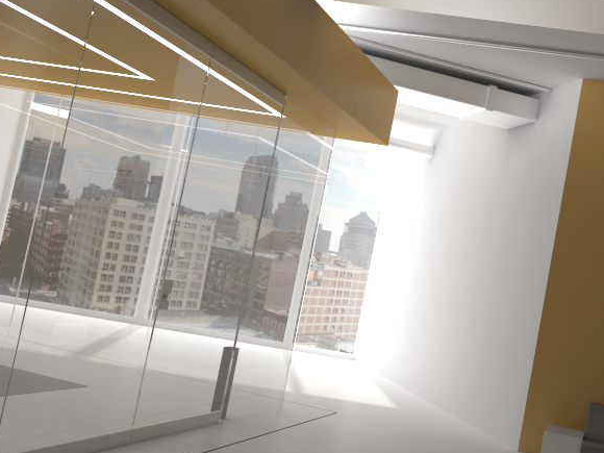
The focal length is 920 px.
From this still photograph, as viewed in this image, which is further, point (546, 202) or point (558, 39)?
point (546, 202)

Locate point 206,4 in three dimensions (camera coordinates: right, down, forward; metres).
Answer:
(-0.66, -1.54, 6.48)

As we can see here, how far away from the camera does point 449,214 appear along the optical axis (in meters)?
14.7

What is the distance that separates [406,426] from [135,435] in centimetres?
435

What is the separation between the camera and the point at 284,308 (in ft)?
33.8

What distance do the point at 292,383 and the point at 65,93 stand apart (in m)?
7.93

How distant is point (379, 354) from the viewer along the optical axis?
55.6ft

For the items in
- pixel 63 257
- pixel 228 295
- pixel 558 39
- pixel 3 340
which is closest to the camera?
pixel 3 340

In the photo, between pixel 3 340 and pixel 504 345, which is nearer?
pixel 3 340

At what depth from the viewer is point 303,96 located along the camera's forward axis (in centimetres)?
916

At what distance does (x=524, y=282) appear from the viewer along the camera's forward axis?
1136cm

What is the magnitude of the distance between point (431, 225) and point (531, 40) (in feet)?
19.8

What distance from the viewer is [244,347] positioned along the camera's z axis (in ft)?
30.8

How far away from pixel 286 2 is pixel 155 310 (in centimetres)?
273

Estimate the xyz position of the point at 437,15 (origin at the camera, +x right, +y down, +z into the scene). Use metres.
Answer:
(1.43, -2.23, 9.60)

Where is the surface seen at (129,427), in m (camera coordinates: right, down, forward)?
(-1.35, 1.58, 7.50)

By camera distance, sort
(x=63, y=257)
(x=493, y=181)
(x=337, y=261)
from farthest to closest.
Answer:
(x=337, y=261) > (x=493, y=181) > (x=63, y=257)

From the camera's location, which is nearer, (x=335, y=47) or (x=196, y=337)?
(x=196, y=337)

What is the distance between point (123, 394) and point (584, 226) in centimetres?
591

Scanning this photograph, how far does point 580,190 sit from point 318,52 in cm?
403

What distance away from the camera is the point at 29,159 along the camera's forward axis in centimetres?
573

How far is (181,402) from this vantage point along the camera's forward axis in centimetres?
830

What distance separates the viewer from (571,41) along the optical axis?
9488 millimetres
